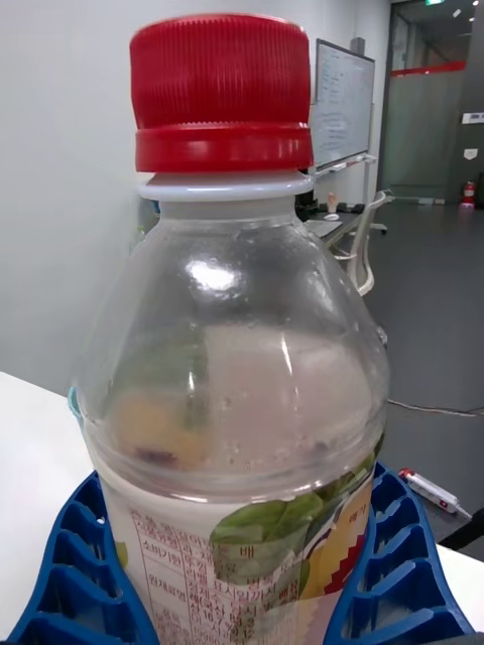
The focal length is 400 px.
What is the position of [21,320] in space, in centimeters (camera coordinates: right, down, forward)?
(-87.3, -1.8, 158.0)

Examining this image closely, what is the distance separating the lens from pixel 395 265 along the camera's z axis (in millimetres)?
3843

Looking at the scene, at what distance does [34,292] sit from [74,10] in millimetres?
1121

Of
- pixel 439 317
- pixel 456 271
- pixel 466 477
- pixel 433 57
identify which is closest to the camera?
pixel 466 477

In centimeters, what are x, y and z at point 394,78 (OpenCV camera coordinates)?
(229.0, -362.9, 572.0)

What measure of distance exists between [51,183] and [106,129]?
0.388 meters

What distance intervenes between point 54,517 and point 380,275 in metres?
3.500

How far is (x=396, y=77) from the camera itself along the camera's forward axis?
5.702m

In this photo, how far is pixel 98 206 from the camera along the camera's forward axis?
179.2cm

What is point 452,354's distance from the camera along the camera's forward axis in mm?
2406

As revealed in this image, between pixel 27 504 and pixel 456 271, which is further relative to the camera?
pixel 456 271

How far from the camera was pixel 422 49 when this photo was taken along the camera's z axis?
5457 mm

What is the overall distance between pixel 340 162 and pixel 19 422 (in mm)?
3688

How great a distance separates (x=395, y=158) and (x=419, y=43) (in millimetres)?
1495

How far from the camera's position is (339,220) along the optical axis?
8.597 ft

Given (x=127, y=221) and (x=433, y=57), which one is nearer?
(x=127, y=221)

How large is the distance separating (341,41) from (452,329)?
3253mm

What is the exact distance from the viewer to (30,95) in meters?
1.442

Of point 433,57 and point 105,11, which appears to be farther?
point 433,57

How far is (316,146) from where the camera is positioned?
314.8 cm

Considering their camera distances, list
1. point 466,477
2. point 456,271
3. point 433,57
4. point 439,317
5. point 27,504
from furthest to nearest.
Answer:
point 433,57
point 456,271
point 439,317
point 466,477
point 27,504

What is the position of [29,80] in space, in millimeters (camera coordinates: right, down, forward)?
(-765, -900, 1430)

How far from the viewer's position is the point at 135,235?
6.639 ft
